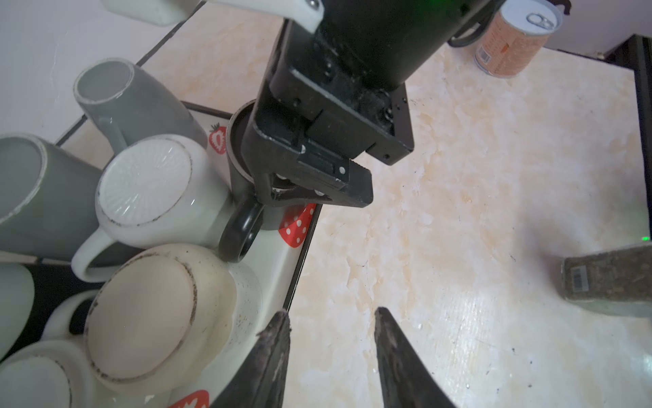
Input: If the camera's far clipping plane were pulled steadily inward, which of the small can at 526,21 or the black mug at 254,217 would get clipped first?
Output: The small can.
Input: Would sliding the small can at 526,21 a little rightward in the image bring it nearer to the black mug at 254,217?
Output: No.
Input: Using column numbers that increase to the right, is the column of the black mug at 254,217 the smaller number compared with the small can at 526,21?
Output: Yes.
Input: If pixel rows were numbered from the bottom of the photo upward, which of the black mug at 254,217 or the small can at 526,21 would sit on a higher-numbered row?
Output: The small can.
